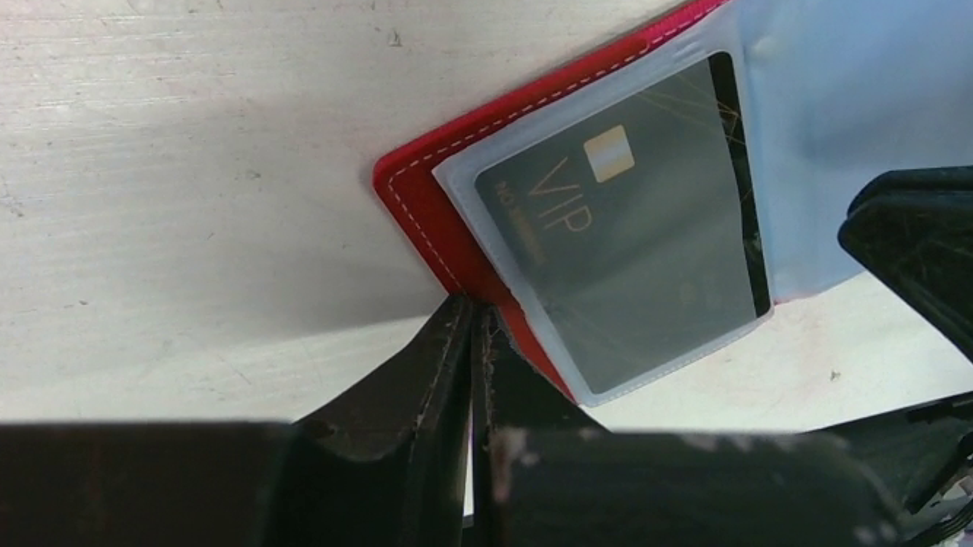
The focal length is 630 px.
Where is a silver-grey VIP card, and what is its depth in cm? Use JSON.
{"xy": [619, 203], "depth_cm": 14.0}
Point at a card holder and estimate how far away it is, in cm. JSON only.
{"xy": [899, 34], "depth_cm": 13.2}
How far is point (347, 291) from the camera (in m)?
0.142
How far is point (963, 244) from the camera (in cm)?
11.1
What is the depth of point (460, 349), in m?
0.115
